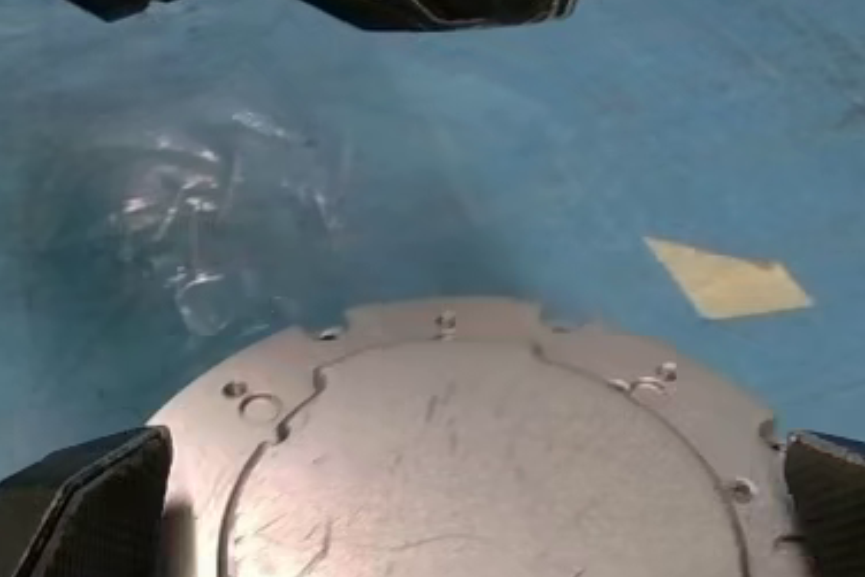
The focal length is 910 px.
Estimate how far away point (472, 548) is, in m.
0.087
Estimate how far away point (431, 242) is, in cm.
21.3
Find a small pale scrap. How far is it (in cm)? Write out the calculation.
Location: (728, 286)
Endpoints: (673, 276), (811, 303)
Size in pixels = √((811 - 673)² + (303 - 276)²) = 141 px
True size ≈ 2.9 cm
Depth = focal length · true size / size in pixels = 910 · 2.9 / 141 = 18.7 cm
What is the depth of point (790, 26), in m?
0.281
